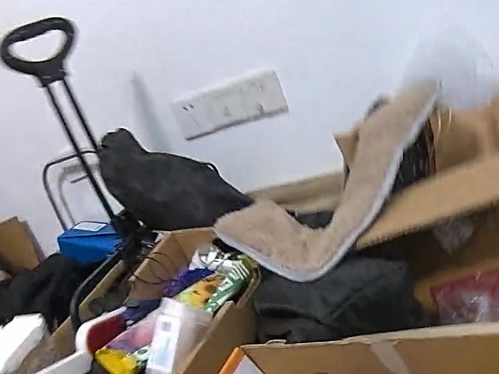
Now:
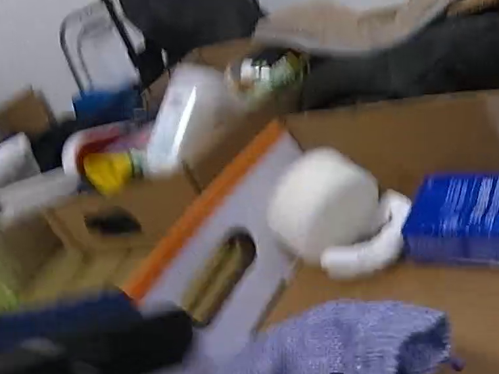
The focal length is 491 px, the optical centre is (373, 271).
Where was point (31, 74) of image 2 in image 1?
[16, 205]
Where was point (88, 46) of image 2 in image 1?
[68, 187]
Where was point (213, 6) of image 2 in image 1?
[180, 184]
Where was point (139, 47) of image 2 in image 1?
[117, 212]
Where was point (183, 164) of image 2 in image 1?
out of view
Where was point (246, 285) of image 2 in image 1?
out of view
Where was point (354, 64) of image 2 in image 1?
[290, 290]
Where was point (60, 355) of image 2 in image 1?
on the gripper
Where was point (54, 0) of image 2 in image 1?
[35, 142]
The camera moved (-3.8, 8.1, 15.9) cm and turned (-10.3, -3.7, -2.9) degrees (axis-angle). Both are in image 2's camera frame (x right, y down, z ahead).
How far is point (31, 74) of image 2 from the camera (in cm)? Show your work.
Same point in image 1: (16, 205)
Lens distortion: too large to triangulate
Depth by eye ~ 103.4 cm
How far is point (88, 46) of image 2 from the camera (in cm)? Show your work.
Same point in image 1: (68, 187)
Lens distortion: too large to triangulate
Depth by eye ~ 94.9 cm
